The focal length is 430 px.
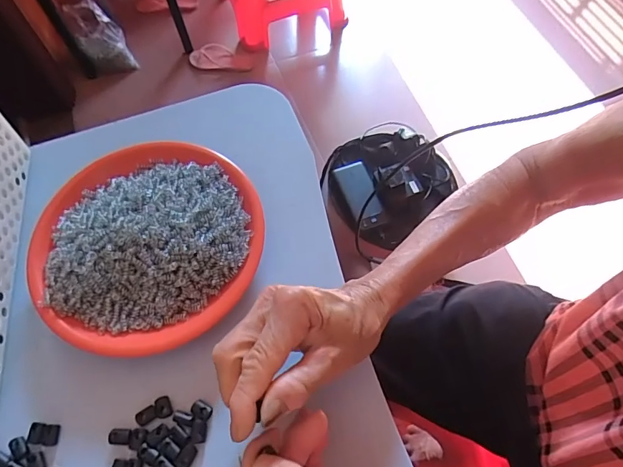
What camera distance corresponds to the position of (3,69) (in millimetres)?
1347

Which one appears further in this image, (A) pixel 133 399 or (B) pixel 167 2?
(B) pixel 167 2

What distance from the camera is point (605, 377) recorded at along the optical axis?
1.015 ft

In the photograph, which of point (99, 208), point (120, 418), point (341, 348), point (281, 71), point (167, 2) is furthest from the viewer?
point (167, 2)

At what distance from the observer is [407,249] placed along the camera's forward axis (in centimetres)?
34.3

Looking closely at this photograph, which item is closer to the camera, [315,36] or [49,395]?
[49,395]

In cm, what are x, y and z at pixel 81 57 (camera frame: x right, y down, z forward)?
(-85.6, -65.5, 160.2)

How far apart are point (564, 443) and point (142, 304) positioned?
0.362m

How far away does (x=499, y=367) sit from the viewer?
18.52 inches

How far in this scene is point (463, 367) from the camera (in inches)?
18.76

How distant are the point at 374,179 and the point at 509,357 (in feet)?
1.540

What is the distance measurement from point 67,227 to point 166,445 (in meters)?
0.197

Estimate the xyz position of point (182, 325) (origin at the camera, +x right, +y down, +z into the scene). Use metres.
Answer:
(-0.101, 0.073, 0.336)

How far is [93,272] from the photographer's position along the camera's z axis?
34.2cm

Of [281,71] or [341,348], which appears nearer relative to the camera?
[341,348]

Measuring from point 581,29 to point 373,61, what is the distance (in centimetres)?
74.0

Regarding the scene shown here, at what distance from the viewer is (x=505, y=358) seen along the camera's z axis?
1.536 feet

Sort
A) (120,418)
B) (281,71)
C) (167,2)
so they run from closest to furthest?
1. (120,418)
2. (281,71)
3. (167,2)

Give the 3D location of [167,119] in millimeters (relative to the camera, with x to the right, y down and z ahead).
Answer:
(-155, -123, 461)

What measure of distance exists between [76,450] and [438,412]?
1.172 ft

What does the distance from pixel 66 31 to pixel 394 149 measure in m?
1.371

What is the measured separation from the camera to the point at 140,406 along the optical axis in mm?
322

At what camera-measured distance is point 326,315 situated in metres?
0.269
